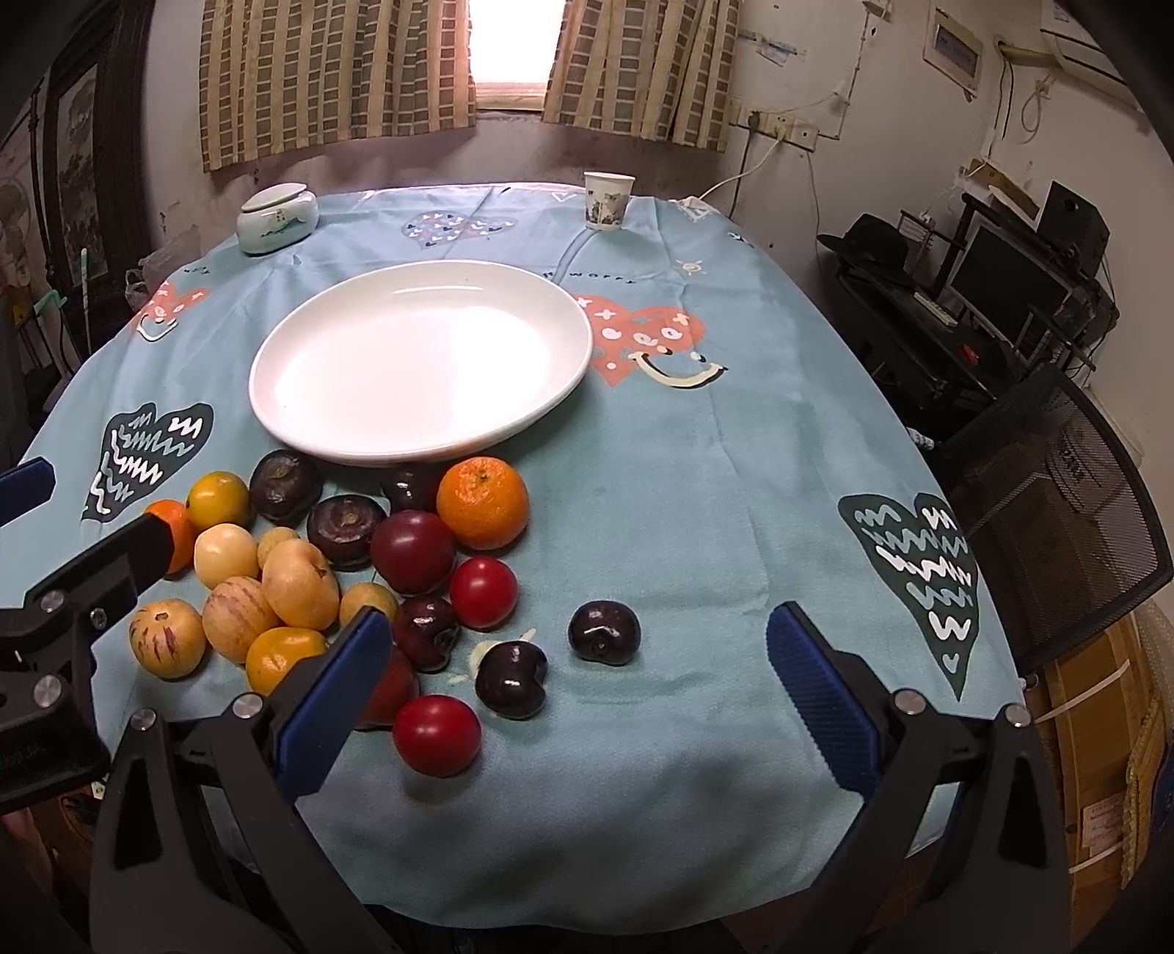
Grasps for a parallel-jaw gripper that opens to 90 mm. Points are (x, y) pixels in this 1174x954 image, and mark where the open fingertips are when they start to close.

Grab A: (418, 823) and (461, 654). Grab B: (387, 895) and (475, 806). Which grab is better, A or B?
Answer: A

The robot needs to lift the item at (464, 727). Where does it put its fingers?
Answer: [[401, 790], [483, 688]]

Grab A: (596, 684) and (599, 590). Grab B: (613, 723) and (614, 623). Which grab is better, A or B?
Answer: A

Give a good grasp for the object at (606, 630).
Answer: [[546, 623], [661, 649]]

